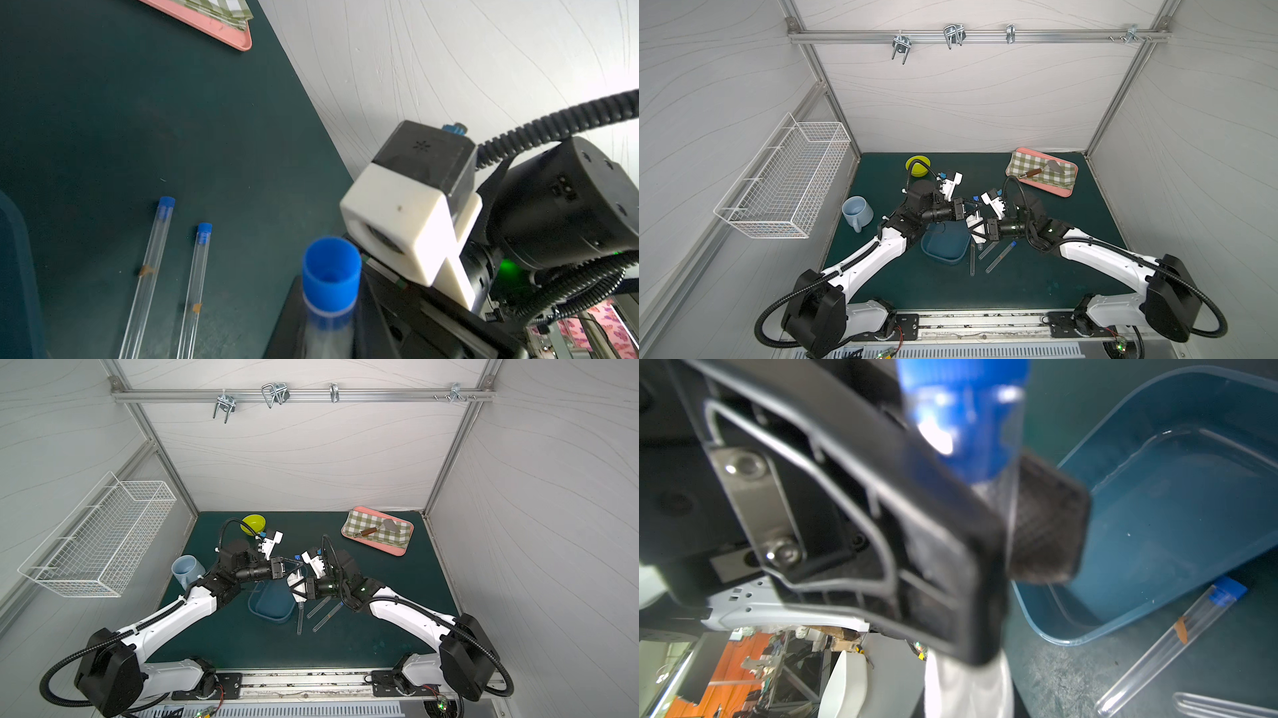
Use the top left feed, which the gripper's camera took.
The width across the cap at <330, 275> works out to 1.4 centimeters.
